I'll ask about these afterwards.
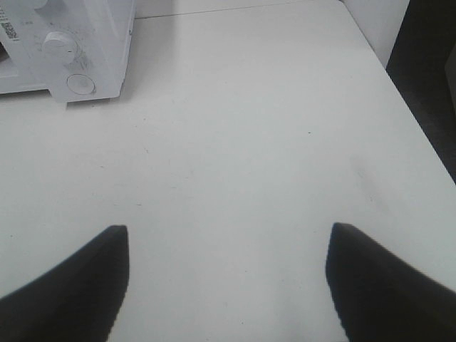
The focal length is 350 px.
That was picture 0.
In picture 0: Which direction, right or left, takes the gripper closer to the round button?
left
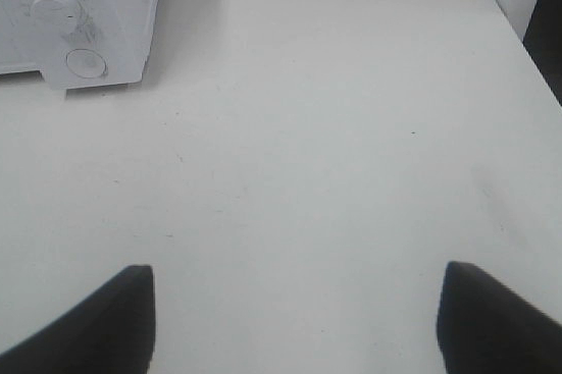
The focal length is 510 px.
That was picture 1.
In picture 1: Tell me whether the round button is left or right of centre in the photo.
left
